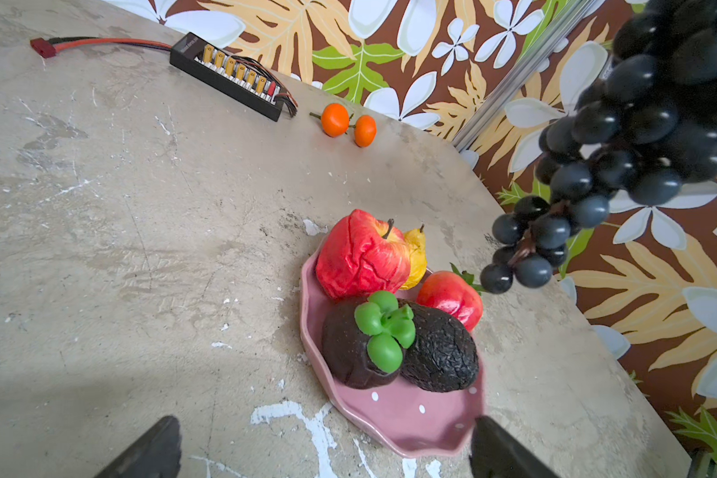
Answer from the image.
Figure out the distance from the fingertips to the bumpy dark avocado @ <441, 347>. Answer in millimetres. ~150 millimetres
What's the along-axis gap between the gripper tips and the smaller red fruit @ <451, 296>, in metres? ~0.172 metres
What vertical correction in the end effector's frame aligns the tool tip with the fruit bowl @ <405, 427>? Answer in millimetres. down 117 millimetres
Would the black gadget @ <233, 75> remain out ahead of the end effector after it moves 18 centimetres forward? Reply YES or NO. YES
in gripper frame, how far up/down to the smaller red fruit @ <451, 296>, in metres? down 0.060 metres
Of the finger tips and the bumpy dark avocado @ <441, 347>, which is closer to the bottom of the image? the finger tips
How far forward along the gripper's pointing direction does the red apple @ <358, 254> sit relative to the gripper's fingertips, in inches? ~5.5 inches
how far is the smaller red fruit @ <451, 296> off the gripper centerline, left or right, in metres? right 0.115 metres
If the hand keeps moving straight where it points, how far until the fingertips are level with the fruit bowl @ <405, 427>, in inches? ~3.5 inches
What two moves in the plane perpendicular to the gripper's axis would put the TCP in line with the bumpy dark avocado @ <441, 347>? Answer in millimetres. right 85 millimetres, down 61 millimetres
